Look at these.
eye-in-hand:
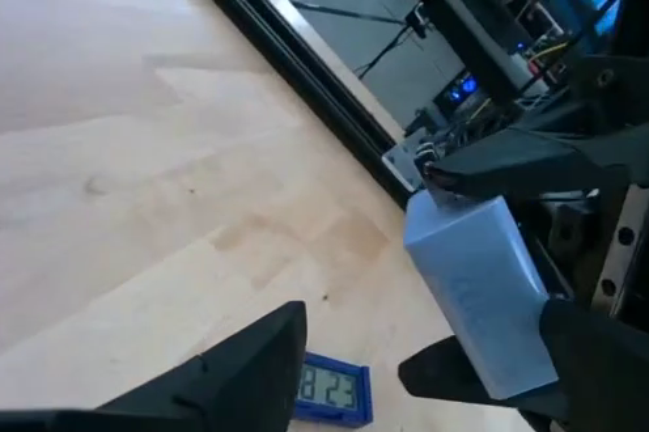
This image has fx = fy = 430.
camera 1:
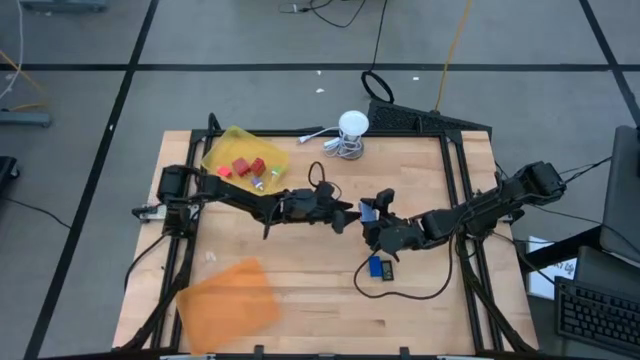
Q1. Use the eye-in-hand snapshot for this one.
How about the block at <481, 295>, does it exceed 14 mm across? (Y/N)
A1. Y

